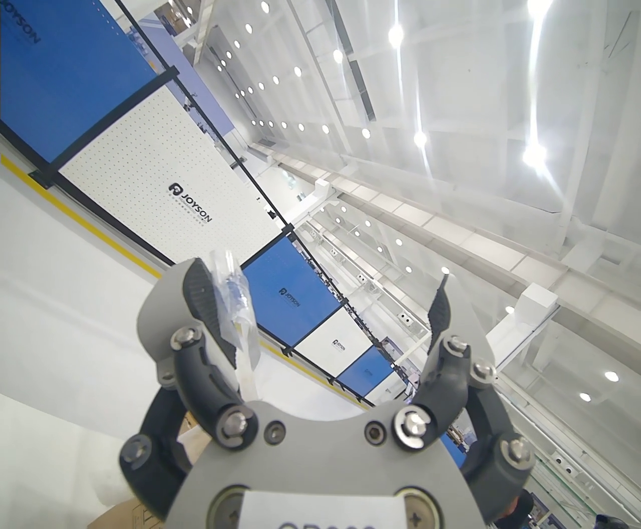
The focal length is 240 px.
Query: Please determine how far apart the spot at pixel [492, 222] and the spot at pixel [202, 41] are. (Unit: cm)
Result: Roughly 1744.1 centimeters.
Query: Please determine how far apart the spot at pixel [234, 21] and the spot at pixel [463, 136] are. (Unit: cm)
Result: Roughly 1402.7 centimeters.
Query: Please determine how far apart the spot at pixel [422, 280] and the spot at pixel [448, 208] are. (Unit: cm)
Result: Roughly 428.4 centimeters.
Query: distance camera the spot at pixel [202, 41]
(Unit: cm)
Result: Around 1247.8 centimeters.
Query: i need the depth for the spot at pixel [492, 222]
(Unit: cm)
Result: Maybe 877.6 centimeters.
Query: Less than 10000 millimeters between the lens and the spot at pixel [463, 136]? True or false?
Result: True.
